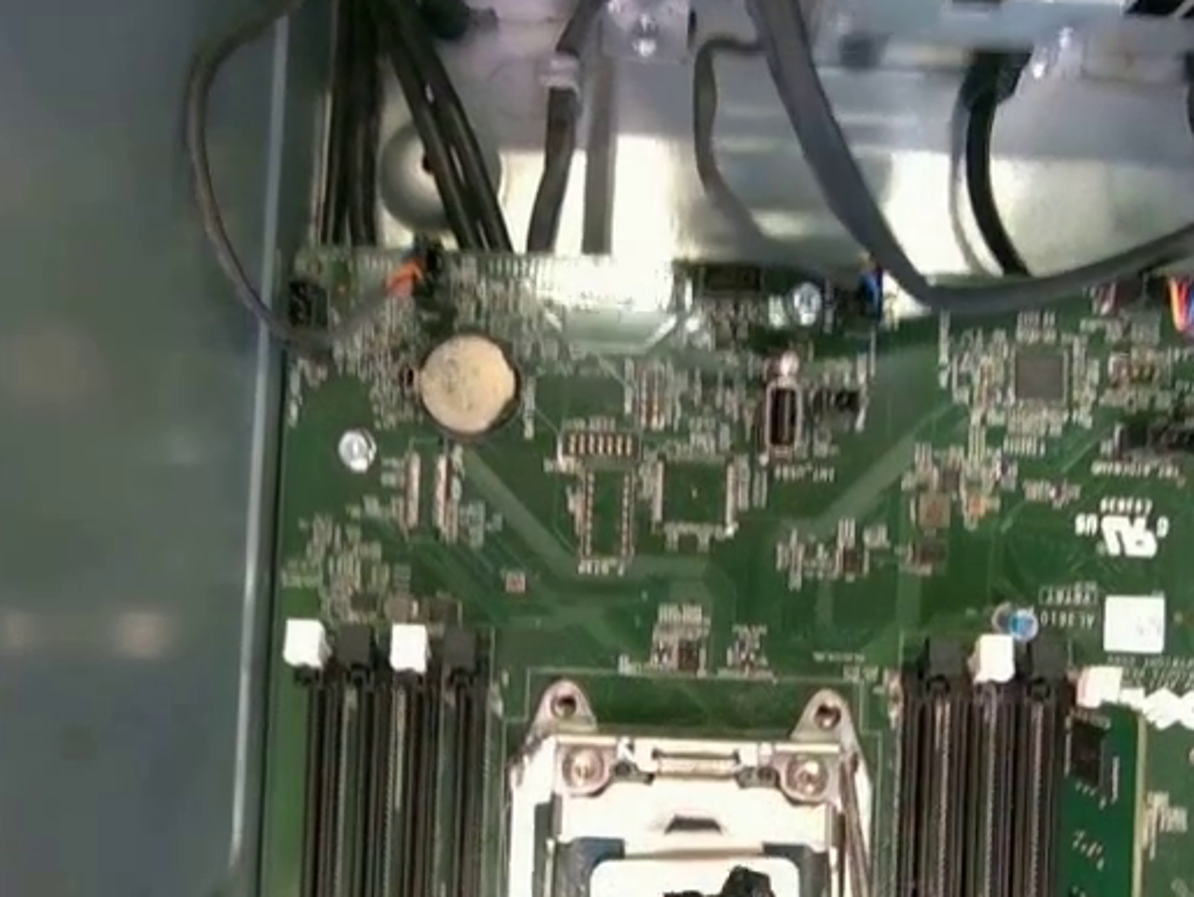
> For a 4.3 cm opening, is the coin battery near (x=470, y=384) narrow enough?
yes
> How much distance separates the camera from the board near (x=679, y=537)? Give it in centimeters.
Close to 19.8 cm.
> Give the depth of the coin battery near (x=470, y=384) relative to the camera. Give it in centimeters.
19.2 cm.
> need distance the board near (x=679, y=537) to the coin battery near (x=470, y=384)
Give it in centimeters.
Straight line: 5.4 cm.
